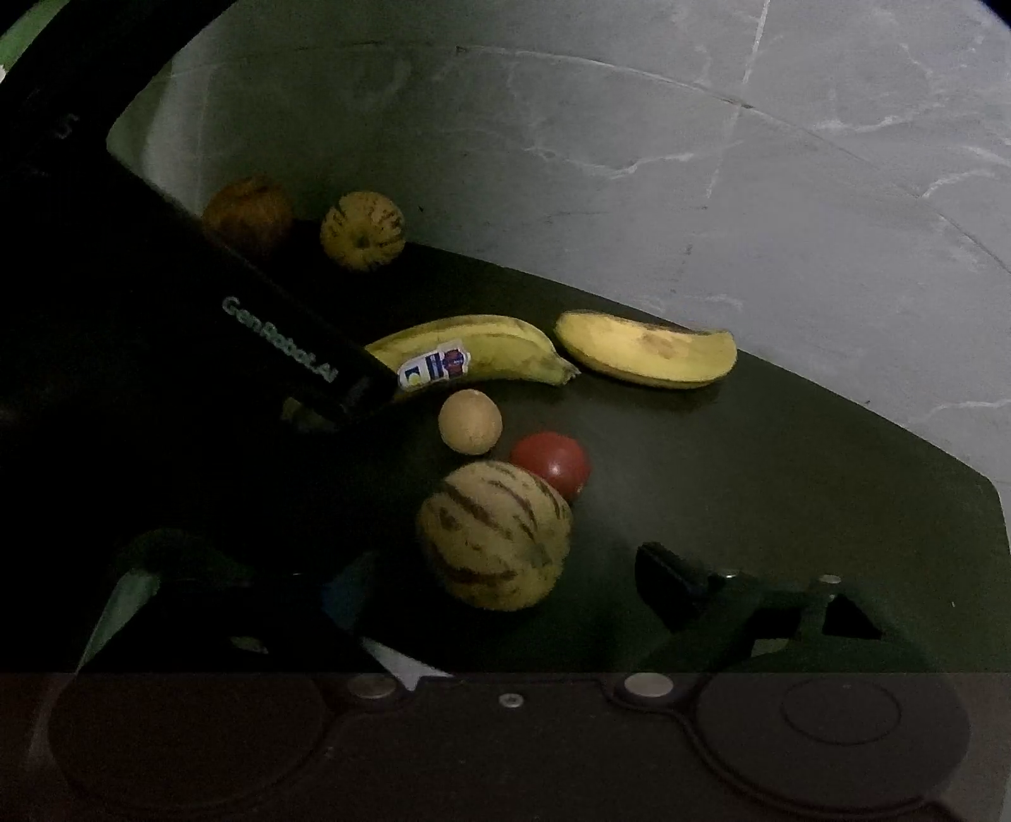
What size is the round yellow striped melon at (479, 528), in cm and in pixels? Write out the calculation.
Real size: about 5.0 cm
Opposite edges: (425, 501), (561, 569)
Size in pixels = sqrt((561 - 425)^2 + (569 - 501)^2) = 152 px
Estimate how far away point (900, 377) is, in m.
0.248
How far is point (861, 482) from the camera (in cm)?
23.2
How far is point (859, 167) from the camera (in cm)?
16.9
